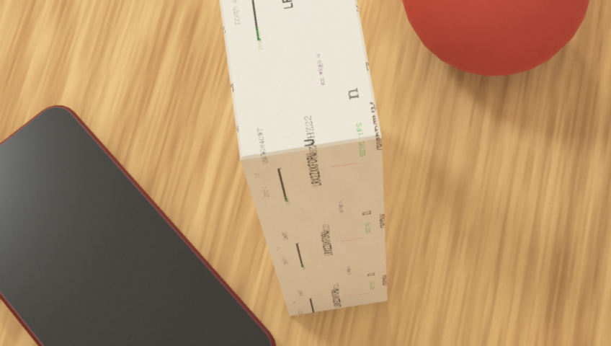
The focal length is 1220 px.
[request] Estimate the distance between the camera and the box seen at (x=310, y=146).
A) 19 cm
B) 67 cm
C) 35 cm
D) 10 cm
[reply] C)
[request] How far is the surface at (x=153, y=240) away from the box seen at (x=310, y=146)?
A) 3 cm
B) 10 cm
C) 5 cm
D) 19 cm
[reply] D)
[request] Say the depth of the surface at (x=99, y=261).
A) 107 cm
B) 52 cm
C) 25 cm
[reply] B)
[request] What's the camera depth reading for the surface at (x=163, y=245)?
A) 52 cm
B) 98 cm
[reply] A)
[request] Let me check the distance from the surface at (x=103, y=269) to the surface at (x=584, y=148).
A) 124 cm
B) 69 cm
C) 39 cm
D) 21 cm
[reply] D)
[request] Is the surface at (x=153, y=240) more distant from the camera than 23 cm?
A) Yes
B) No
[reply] A)
